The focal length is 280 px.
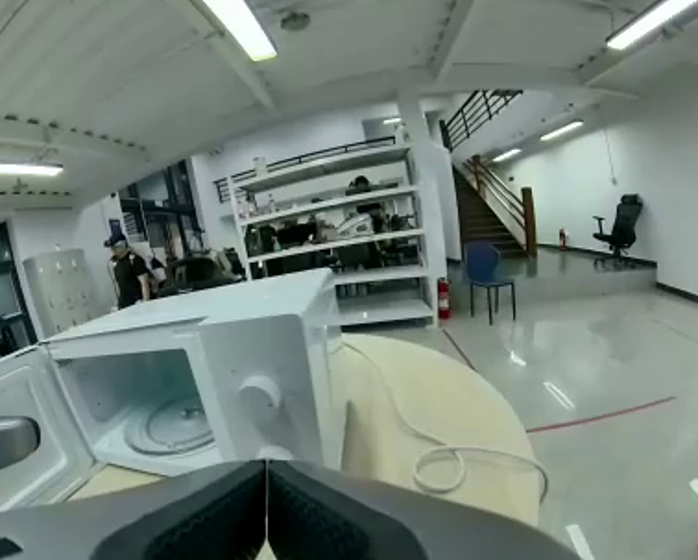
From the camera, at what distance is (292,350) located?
0.690 ft

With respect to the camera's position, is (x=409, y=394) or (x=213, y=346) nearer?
(x=213, y=346)

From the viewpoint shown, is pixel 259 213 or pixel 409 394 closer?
pixel 409 394

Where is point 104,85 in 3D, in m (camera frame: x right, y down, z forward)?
(-1.950, -1.830, 1.632)

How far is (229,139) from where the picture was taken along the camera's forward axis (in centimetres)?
333.0

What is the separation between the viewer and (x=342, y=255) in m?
3.472

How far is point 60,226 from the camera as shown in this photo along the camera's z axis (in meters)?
2.801

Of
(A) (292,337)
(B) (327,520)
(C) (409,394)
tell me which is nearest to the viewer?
(B) (327,520)

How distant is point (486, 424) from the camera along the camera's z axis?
0.415 m

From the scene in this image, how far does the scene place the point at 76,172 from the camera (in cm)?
253.3

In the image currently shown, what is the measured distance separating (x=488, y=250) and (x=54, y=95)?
4.397 meters

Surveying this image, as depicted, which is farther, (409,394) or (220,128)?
(220,128)

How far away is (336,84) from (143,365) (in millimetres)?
3641

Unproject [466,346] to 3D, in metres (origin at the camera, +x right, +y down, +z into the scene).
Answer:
(1.078, 0.570, 2.520)

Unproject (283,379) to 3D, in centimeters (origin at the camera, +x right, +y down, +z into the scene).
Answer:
(-5.1, 8.1, 21.4)

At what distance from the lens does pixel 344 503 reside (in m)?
0.065

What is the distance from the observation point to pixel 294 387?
21.5 centimetres

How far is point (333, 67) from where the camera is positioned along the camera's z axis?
9.091 ft

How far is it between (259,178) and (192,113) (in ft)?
4.115

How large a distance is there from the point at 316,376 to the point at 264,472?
0.143 metres

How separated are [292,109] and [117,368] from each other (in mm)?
3548

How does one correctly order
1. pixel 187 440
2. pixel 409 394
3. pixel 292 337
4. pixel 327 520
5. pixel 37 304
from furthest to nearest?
pixel 37 304
pixel 409 394
pixel 187 440
pixel 292 337
pixel 327 520

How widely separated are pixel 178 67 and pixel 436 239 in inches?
123.27
